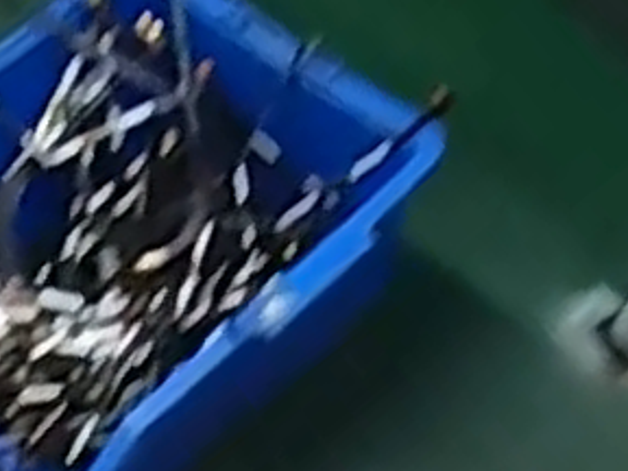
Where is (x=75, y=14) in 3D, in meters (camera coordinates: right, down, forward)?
(-0.064, -0.059, 0.372)

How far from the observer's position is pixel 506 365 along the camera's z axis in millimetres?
360

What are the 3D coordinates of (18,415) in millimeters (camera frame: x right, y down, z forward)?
(-66, 40, 319)

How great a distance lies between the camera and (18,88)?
36.5cm

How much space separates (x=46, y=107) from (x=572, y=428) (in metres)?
0.16

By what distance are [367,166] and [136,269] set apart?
0.07 meters

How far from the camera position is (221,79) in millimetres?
376

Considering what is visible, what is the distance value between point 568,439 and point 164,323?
0.336 ft

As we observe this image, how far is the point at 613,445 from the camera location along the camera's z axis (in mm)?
350

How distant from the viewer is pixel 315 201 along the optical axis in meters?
0.33

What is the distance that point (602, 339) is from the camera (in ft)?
1.22

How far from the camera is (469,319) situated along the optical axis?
1.197 feet

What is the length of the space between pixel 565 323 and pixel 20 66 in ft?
0.52

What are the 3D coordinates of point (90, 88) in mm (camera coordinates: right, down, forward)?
(-60, -40, 380)

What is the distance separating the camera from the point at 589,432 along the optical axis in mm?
352

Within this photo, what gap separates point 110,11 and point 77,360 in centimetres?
10.1

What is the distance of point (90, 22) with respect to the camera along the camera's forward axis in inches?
14.77
